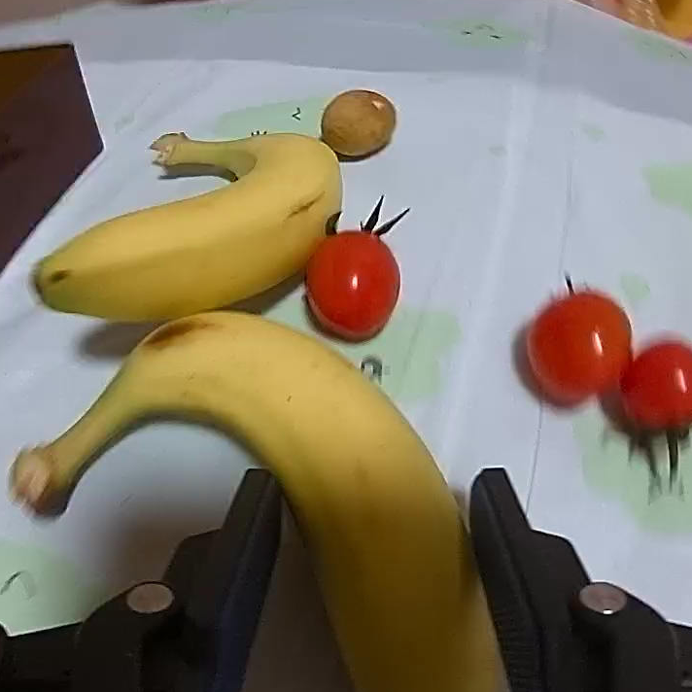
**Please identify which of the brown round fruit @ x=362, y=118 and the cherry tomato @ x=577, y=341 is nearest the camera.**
the cherry tomato

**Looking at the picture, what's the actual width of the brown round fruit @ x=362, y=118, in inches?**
about 1.1in

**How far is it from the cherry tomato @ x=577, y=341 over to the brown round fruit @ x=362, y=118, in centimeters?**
about 12.3cm

